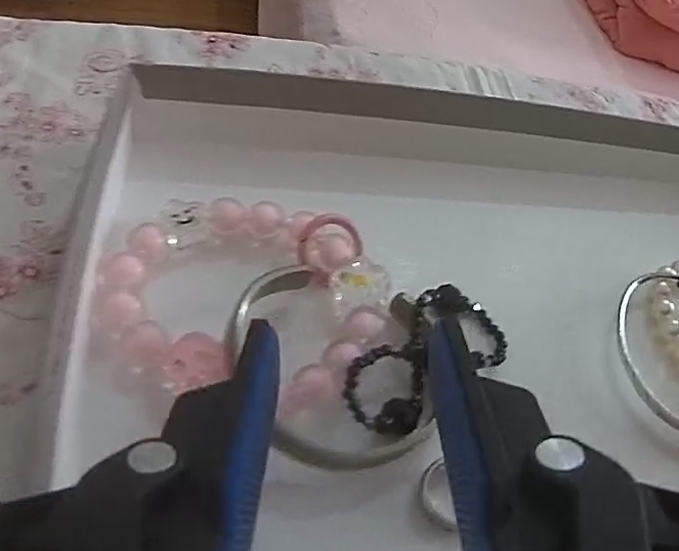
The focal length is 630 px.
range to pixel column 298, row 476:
163 mm
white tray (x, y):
column 562, row 141
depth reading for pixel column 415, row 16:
961 mm
